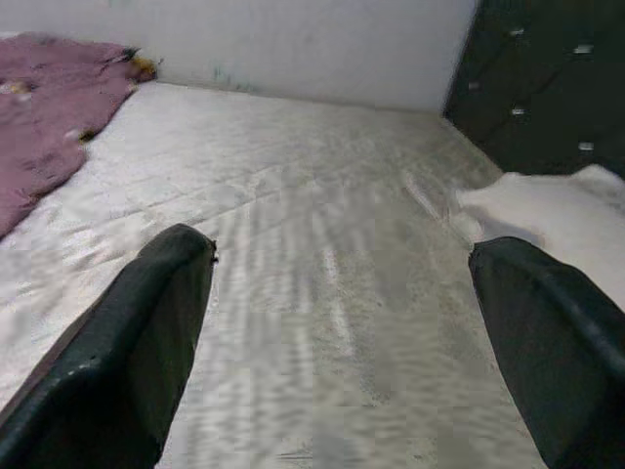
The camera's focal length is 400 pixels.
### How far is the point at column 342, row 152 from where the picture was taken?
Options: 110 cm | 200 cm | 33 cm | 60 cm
110 cm

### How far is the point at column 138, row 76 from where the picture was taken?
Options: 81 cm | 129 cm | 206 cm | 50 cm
129 cm

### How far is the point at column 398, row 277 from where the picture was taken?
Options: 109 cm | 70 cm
70 cm

